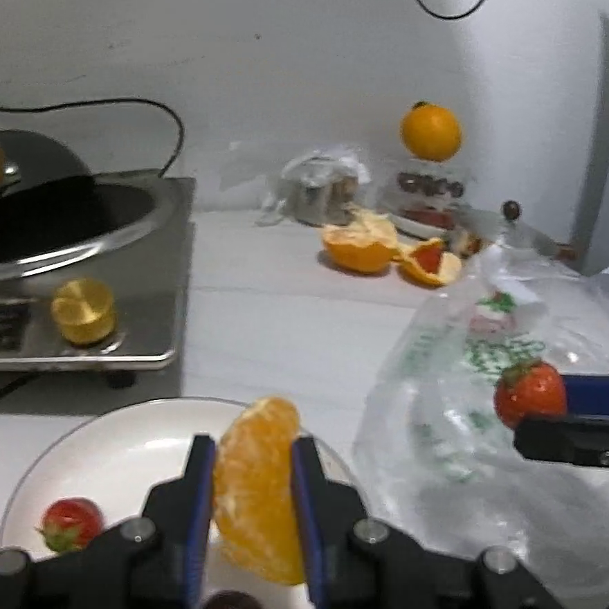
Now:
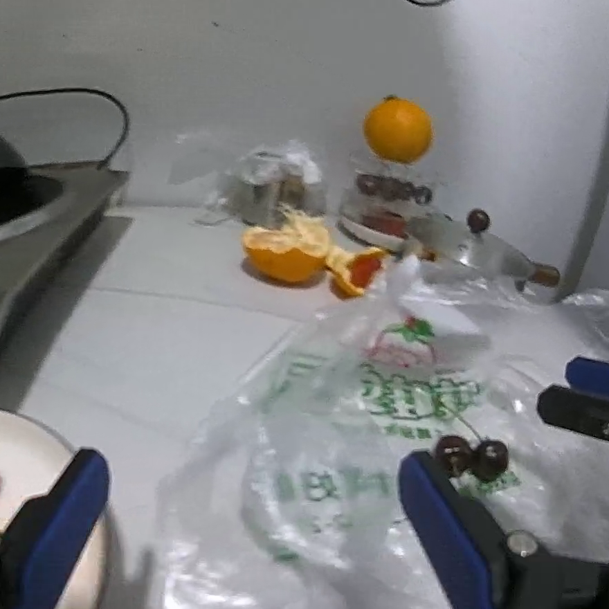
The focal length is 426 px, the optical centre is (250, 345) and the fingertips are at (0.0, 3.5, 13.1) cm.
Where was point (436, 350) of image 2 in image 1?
[514, 317]
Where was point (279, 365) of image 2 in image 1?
[410, 339]
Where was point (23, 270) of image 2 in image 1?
[177, 270]
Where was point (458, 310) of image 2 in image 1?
[527, 284]
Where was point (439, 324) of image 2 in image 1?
[518, 296]
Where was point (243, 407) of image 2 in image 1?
[391, 373]
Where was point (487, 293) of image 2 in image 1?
[548, 269]
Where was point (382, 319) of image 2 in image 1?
[476, 295]
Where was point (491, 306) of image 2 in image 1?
[551, 279]
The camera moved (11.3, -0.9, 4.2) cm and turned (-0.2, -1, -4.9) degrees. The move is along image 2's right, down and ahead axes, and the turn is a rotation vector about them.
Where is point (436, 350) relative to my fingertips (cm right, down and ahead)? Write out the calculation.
Match in image 1: (514, 317)
Lens distortion: too large to triangulate
Depth ≈ 28.4 cm
Right of the camera ≈ 13.3 cm
Down from the camera ≈ 0.4 cm
Offset = (right, down, depth) - fingertips = (13.3, 0.4, 28.4) - (0.0, 3.5, 13.1) = (13.3, -3.1, 15.3) cm
Between the fingers? no
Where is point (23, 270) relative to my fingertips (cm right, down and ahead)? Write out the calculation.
Match in image 1: (177, 270)
Lens distortion: too large to triangulate
Depth ≈ 26.6 cm
Right of the camera ≈ -16.0 cm
Down from the camera ≈ -5.2 cm
Offset = (right, down, depth) - fingertips = (-16.0, -5.2, 26.6) - (0.0, 3.5, 13.1) = (-16.0, -8.7, 13.5) cm
Between the fingers? no
